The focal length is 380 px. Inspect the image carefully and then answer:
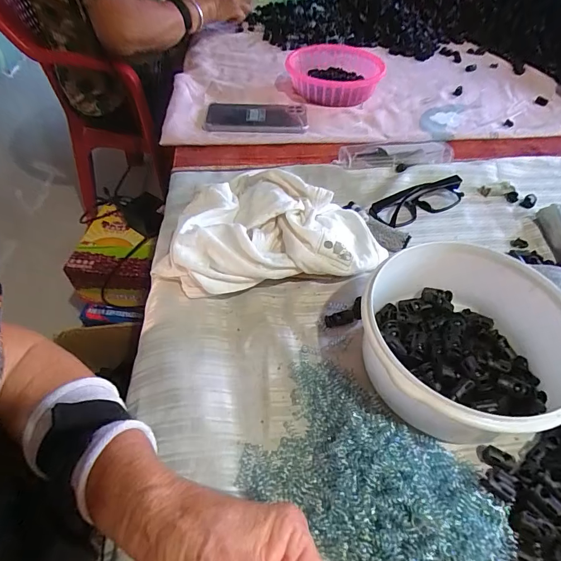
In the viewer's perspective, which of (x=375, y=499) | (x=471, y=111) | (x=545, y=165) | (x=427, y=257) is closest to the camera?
(x=375, y=499)

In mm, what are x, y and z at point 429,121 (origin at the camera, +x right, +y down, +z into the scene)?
(264, -282, 675)

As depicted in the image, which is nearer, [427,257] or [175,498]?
[175,498]

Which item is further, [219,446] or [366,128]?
[366,128]

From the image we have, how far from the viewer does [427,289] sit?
370 millimetres

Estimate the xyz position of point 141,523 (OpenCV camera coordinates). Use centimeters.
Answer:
(-7.0, 12.3, 19.1)

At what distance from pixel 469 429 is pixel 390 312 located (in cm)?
12.0

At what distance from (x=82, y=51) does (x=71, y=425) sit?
763 mm

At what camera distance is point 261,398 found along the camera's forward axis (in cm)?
31.9

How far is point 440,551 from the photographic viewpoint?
0.236m

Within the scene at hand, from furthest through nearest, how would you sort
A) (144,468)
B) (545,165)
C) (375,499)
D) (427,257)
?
(545,165)
(427,257)
(375,499)
(144,468)

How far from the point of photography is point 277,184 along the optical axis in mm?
425

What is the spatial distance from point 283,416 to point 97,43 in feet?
2.409

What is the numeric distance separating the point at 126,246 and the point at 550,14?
1060 mm

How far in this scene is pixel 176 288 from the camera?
385 millimetres

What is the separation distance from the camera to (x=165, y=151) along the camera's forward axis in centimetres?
63.9

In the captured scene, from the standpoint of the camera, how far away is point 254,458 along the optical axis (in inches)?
11.22

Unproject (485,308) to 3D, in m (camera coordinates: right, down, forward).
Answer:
(0.197, 0.027, 0.364)

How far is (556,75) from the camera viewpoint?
0.840m

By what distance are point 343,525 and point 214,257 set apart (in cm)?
23.7

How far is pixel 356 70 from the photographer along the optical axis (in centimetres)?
82.2

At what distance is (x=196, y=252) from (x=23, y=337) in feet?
0.505
